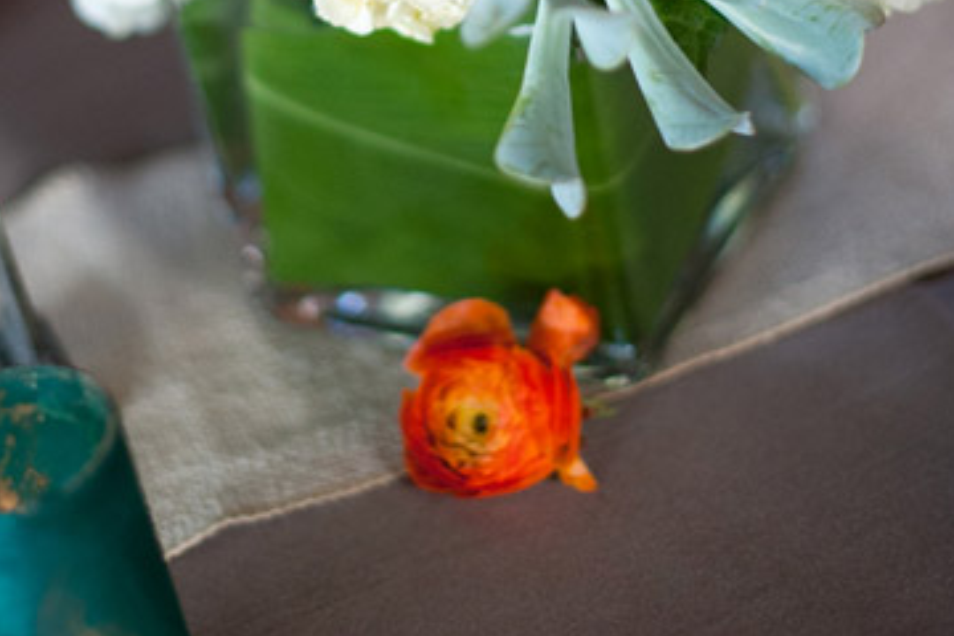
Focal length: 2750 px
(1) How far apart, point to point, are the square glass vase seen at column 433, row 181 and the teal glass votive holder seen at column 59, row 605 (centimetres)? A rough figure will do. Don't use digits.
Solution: seventeen centimetres
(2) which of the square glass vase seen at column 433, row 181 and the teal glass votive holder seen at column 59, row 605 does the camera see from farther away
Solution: the square glass vase
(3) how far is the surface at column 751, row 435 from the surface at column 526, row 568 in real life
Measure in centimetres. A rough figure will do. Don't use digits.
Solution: seven centimetres
